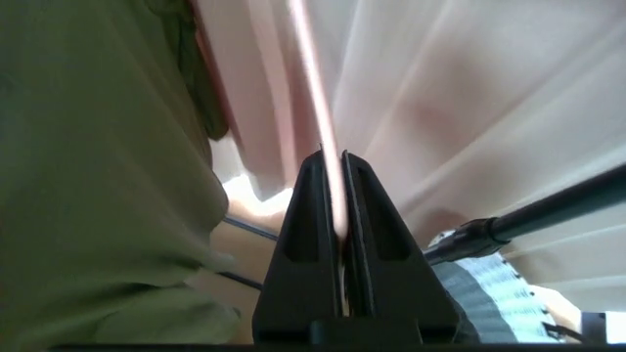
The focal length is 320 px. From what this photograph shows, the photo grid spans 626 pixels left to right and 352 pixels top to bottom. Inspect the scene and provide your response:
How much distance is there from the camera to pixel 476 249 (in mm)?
293

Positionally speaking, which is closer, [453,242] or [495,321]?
[453,242]

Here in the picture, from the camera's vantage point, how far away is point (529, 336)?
0.65m

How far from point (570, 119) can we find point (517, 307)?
0.45m

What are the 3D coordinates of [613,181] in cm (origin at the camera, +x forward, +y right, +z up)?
(16.8, 16.3, -0.3)

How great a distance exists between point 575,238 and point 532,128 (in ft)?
1.41

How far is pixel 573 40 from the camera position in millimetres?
317

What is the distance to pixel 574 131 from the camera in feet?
1.40

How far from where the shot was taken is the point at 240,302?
3.198 feet

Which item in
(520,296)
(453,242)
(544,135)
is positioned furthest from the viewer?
(520,296)

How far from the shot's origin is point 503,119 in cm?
44.2

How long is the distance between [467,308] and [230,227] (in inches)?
28.54

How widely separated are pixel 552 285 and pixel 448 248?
90.6cm

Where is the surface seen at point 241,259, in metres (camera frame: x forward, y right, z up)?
(1.012, -0.219, -0.268)

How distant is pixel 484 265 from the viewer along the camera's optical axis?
701mm

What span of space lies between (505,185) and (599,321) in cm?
80.0

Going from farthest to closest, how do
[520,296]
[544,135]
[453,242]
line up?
[520,296] → [544,135] → [453,242]

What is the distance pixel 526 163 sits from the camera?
513mm

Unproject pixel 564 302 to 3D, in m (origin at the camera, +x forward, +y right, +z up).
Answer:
(1.006, 0.821, -0.409)

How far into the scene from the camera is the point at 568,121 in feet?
1.37

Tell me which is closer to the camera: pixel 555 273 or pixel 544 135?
pixel 544 135

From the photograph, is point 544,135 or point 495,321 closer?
point 544,135

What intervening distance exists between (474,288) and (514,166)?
39.3 centimetres
